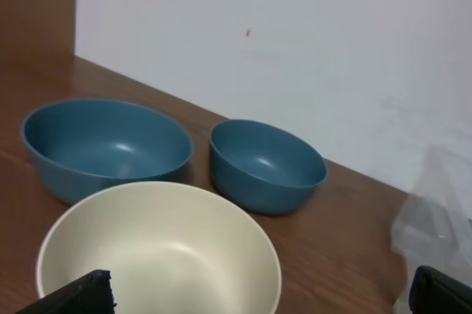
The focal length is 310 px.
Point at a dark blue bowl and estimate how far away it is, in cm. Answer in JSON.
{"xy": [104, 143], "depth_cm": 40.9}
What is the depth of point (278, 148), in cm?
50.0
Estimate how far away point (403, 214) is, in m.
0.45
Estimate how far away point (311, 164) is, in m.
0.46
